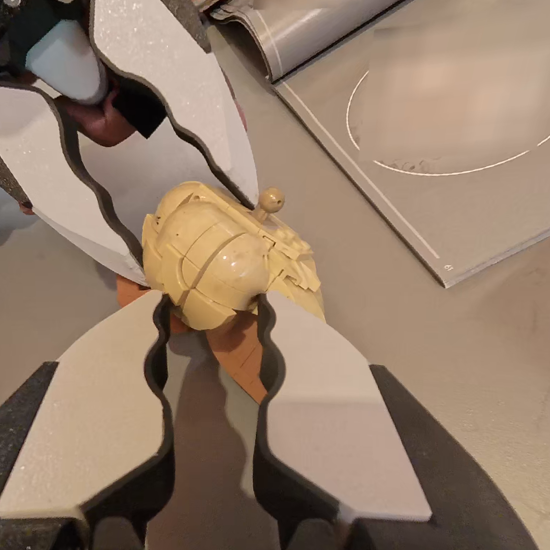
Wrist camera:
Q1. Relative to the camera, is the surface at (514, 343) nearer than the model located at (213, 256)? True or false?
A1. False

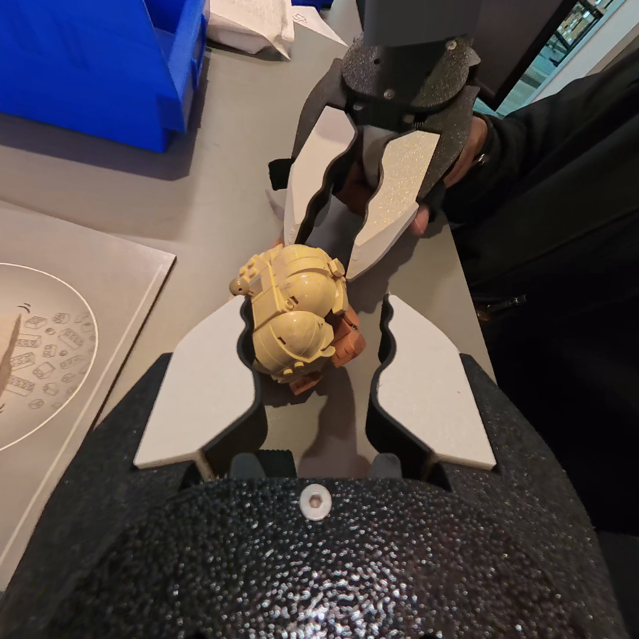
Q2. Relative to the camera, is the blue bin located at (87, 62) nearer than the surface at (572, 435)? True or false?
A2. True

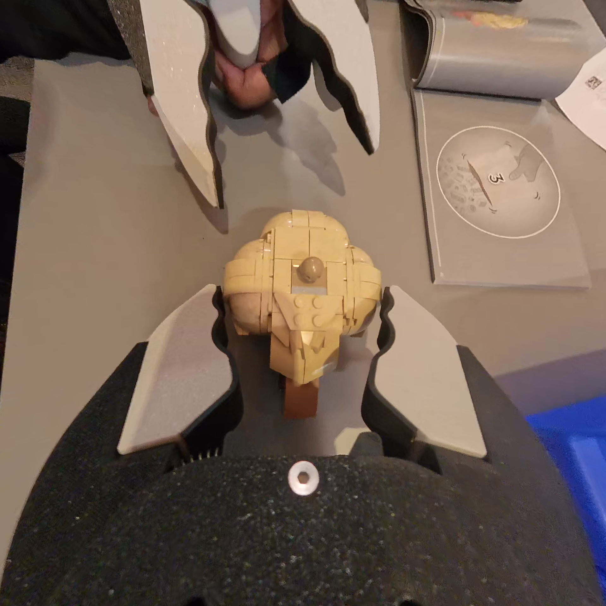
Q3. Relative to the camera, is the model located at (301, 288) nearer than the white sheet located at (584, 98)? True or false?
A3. True

